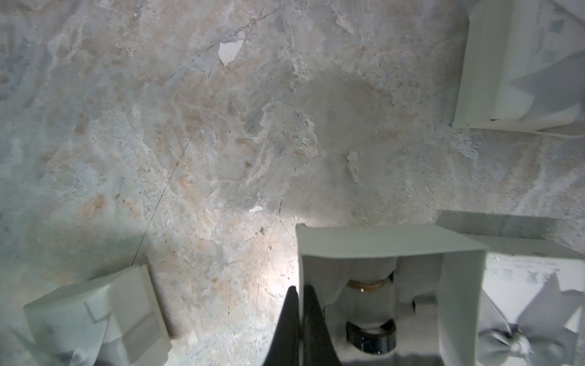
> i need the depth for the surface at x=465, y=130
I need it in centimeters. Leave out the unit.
14.2
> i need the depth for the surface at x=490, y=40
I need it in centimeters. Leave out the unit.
11.5
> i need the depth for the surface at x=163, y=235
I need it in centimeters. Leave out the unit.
17.0
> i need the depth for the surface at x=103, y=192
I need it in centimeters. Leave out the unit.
17.3
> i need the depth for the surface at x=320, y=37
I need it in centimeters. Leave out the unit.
14.6
